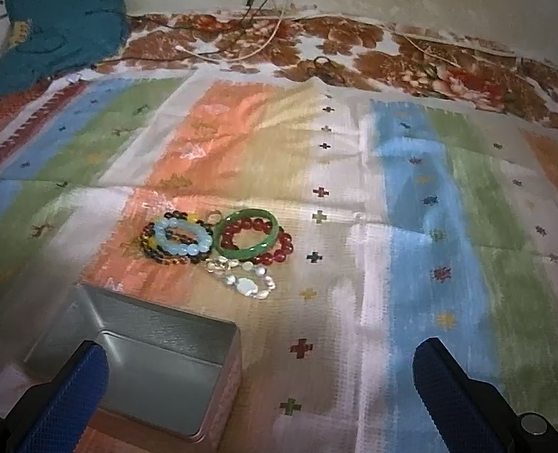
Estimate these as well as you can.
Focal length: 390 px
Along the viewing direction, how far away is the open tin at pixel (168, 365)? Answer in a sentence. The depth of the open tin at pixel (168, 365) is 29.7 cm.
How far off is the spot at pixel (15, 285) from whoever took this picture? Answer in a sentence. The distance from the camera to the spot at pixel (15, 285) is 33.8 cm.
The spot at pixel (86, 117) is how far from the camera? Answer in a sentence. The spot at pixel (86, 117) is at a depth of 62.7 cm.
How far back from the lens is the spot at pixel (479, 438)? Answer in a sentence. Relative to the camera, the spot at pixel (479, 438) sits at a depth of 6.9 cm.
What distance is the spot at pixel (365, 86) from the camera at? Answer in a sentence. In this image, the depth of the spot at pixel (365, 86) is roughly 77.0 cm.
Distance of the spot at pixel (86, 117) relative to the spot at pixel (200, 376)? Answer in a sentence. The distance from the spot at pixel (200, 376) to the spot at pixel (86, 117) is 55.0 cm.
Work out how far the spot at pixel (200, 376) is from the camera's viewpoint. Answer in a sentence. The spot at pixel (200, 376) appears at a camera distance of 29.1 cm.
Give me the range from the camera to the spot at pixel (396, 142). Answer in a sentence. The spot at pixel (396, 142) appears at a camera distance of 59.0 cm.
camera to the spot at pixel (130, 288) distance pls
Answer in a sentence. The depth at the spot at pixel (130, 288) is 36.1 cm.
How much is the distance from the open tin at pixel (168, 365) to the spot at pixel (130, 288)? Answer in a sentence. The segment joining the open tin at pixel (168, 365) and the spot at pixel (130, 288) has a length of 10.1 cm.
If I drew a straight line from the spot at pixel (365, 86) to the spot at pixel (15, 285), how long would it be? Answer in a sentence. The vector from the spot at pixel (365, 86) to the spot at pixel (15, 285) has a length of 72.7 cm.
